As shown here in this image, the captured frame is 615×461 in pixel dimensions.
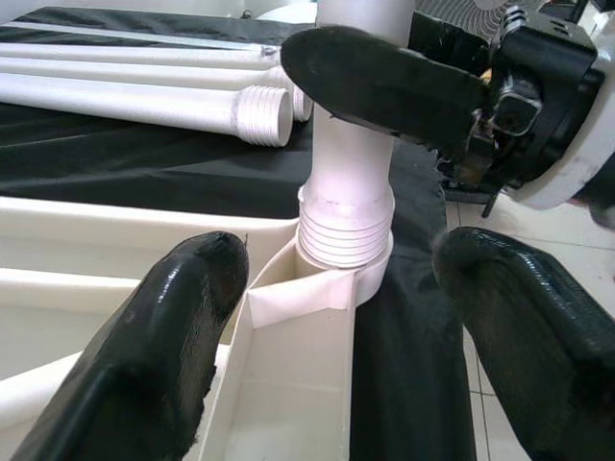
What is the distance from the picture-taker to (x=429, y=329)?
0.25 m

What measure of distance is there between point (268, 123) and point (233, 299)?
29.2 cm

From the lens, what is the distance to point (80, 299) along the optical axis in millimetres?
226

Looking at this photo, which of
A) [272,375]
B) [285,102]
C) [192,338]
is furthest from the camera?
[285,102]

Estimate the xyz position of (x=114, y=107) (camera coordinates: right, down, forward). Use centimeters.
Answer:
(-20.6, -12.9, 40.6)

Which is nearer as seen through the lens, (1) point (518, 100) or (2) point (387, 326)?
(1) point (518, 100)

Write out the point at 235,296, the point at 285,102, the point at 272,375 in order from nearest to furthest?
the point at 235,296, the point at 272,375, the point at 285,102

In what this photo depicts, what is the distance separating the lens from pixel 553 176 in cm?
12.4

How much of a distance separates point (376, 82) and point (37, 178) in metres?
0.36

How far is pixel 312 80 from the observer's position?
0.12 meters

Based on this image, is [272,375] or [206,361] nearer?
[206,361]

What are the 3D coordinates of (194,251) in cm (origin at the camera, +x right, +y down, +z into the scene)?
(-2.5, 0.4, 8.2)

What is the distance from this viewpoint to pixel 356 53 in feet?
0.38

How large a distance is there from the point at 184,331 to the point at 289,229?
0.21 m

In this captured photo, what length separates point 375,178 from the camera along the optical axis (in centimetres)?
21.0

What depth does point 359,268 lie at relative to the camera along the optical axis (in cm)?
23.5

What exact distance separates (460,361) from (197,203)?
9.23 inches

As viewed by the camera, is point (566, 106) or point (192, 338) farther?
point (566, 106)

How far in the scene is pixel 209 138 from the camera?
15.54 inches

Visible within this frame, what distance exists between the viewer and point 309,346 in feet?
0.73

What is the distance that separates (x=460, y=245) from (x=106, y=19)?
2.896 feet

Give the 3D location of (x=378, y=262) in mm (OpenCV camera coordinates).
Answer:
(41, 20, 242)
